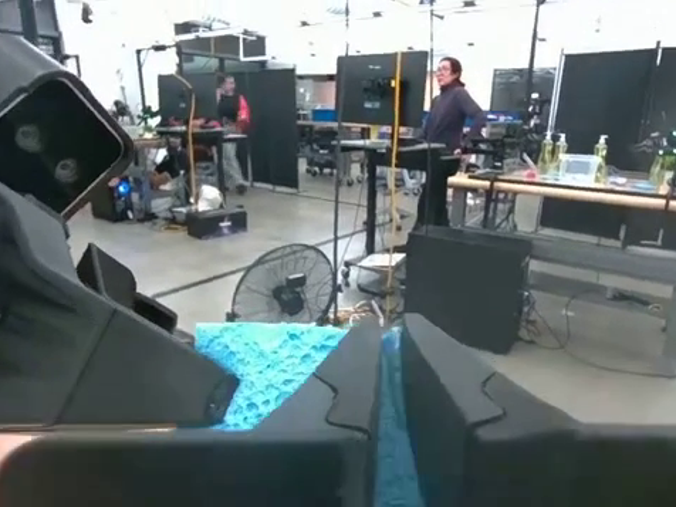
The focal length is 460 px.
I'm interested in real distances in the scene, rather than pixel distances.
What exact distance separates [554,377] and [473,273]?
613mm

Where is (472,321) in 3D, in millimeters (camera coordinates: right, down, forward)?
(688, 349, 2341)

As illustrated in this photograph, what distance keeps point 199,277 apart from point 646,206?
272.0 cm

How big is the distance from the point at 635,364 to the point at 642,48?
254.8 cm

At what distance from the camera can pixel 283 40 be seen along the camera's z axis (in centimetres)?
519.9

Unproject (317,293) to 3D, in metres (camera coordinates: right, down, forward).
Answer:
(-0.096, 0.189, 2.184)

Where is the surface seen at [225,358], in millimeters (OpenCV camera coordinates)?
(-29, 27, 119)

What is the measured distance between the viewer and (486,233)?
7.903 ft

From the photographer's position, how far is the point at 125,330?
115 mm

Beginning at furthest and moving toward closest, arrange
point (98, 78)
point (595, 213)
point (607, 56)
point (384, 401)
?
point (98, 78), point (607, 56), point (595, 213), point (384, 401)

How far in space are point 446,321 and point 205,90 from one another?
3.76m

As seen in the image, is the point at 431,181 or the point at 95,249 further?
the point at 431,181

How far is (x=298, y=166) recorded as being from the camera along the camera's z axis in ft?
18.54

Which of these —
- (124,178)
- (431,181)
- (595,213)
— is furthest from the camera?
(124,178)

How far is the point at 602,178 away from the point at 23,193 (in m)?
2.54

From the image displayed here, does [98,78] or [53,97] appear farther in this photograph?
[98,78]

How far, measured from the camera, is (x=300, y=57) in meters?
5.23

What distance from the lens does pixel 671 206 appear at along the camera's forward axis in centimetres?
189.0

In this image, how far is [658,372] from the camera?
216.3 cm

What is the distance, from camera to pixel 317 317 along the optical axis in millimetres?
2213

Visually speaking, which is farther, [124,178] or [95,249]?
[124,178]

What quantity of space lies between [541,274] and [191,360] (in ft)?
9.79

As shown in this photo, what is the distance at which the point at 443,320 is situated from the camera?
7.940 ft
